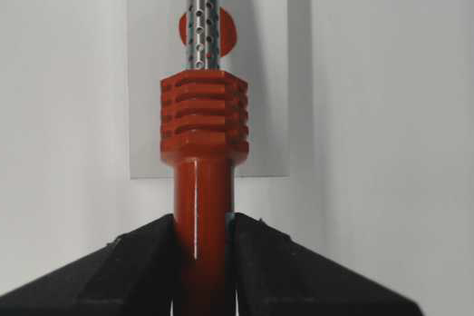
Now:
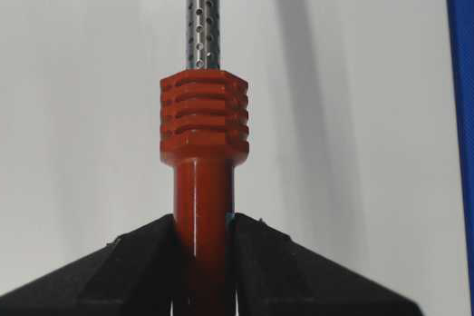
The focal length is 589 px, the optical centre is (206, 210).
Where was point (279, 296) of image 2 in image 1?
on the gripper
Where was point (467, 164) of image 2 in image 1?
out of view
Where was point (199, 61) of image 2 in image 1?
moved
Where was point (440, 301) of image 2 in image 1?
out of view
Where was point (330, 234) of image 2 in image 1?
out of view
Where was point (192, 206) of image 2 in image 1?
moved
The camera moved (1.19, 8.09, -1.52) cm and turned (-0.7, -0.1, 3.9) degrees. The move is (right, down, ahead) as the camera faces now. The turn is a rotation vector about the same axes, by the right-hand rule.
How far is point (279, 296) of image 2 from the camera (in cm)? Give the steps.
Same point in image 1: it moves with the camera, so can't triangulate
Depth by eye: about 8.4 cm
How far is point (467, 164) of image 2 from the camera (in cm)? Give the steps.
Same point in image 1: out of view, so can't triangulate
Depth by eye: about 25.5 cm
